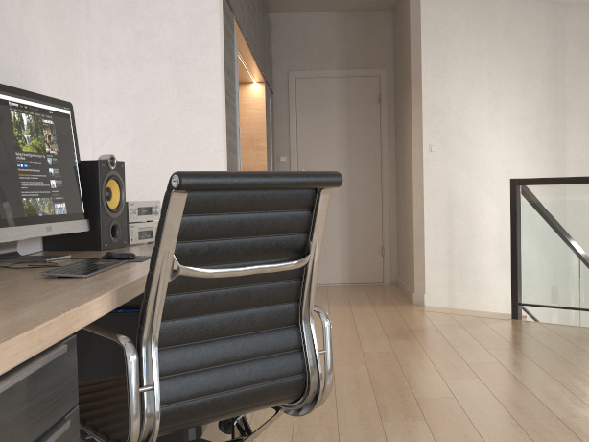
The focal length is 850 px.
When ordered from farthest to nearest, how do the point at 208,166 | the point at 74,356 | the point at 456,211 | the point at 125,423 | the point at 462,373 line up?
1. the point at 456,211
2. the point at 462,373
3. the point at 208,166
4. the point at 125,423
5. the point at 74,356

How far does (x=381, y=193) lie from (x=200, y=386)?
671 centimetres

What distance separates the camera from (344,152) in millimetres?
8435

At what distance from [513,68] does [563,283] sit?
2.65 meters

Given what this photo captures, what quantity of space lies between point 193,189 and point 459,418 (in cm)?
219

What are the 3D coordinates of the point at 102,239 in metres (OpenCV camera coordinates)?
(-0.70, 0.07, 3.10)

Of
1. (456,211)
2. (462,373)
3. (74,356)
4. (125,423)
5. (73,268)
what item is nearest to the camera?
(74,356)

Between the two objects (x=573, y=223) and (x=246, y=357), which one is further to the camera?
(x=573, y=223)

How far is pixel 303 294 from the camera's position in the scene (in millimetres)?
2029

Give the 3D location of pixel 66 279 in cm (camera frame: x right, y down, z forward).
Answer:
(-55, 14, 206)

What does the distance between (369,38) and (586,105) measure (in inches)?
87.6

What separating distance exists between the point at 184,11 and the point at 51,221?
1.50m

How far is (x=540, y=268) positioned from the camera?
19.4ft

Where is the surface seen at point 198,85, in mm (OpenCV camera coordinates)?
(-438, -612, 3879)

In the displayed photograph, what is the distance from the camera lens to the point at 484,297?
293 inches

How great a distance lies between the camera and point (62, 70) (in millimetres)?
3485

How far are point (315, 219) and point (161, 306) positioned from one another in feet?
1.43

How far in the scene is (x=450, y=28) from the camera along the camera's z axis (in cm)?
706

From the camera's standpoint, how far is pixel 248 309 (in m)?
1.94

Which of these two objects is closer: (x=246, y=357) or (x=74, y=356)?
(x=74, y=356)

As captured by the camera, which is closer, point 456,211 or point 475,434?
point 475,434

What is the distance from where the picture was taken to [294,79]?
8424 millimetres

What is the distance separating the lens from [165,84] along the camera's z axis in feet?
12.7
